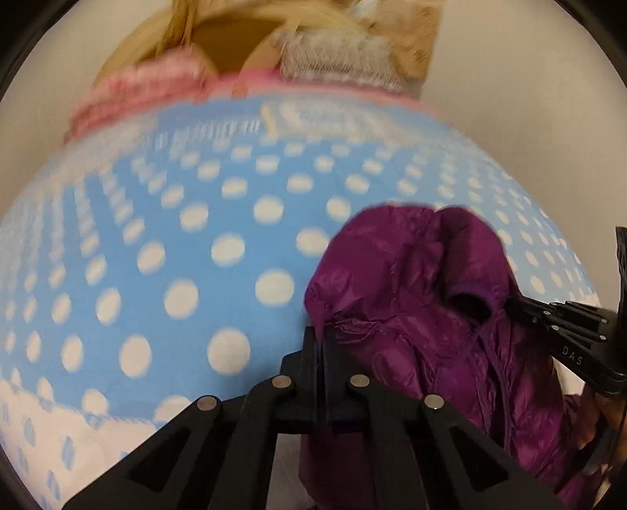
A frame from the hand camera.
Determine whether the puffy jacket at (431, 314) is positioned at a distance of less than 30 centimetres from the camera.
Answer: Yep.
Determine whether pixel (184, 217) is positioned at a distance of less than 30 centimetres from the camera.
Answer: Yep.
Determine whether pixel (416, 287) is positioned at a distance of less than 40 centimetres from the camera.
Answer: Yep.
Determine whether pixel (224, 416) is positioned at a distance of less than 3 centimetres from the camera.
Answer: Nope.
